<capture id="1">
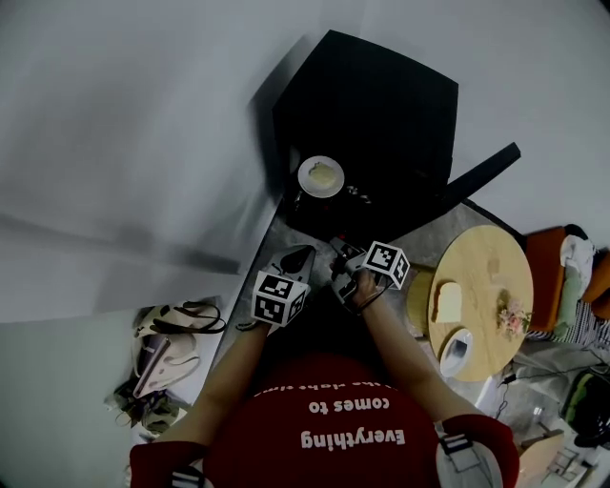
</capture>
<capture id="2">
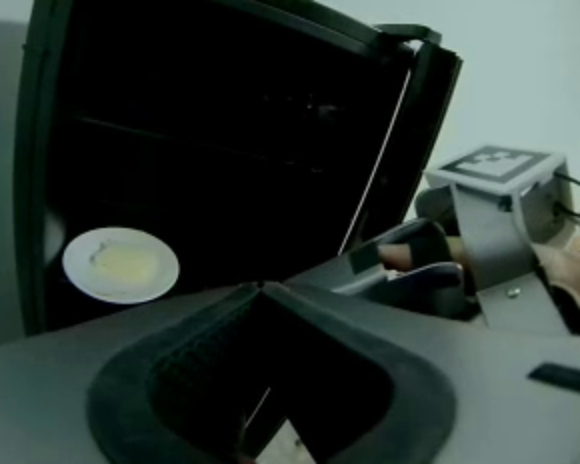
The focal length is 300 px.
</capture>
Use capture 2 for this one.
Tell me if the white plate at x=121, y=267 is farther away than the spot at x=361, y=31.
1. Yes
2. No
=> 1
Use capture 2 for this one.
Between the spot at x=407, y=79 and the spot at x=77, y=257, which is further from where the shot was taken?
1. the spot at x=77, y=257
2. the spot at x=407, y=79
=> 1
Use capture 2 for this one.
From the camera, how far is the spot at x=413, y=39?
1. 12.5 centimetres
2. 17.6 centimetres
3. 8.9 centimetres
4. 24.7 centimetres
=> 4
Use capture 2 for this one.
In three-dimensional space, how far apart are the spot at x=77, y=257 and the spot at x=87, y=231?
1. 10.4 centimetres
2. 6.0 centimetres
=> 2
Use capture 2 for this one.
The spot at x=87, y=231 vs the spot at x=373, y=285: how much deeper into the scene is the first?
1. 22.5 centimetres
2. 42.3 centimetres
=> 1
